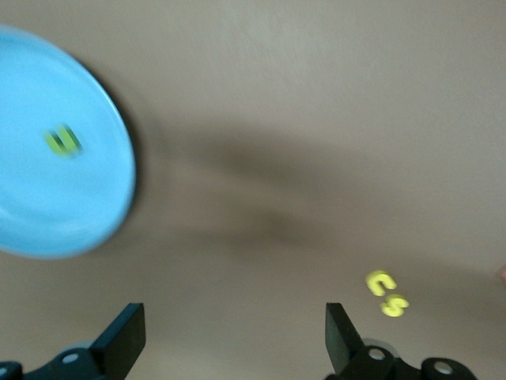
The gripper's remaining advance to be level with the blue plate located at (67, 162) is 12.9 centimeters.
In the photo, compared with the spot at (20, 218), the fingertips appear lower.
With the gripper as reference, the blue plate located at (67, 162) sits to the left.
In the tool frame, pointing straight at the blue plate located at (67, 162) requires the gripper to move up.
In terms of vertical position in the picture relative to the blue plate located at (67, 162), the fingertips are further down.
